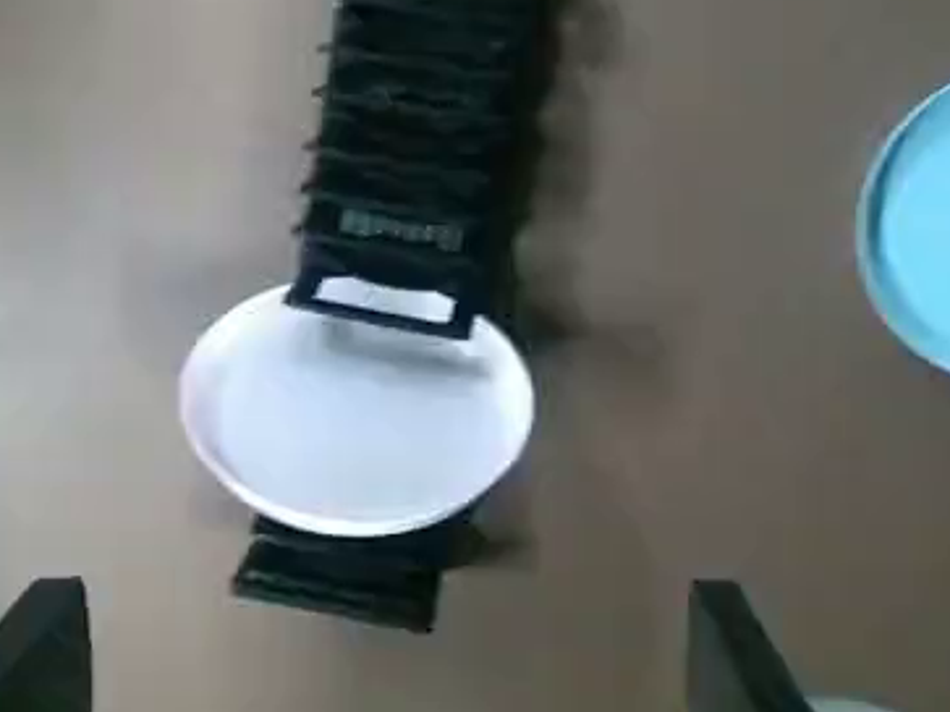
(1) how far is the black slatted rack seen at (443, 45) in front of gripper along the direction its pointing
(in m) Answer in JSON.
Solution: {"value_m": 0.426}
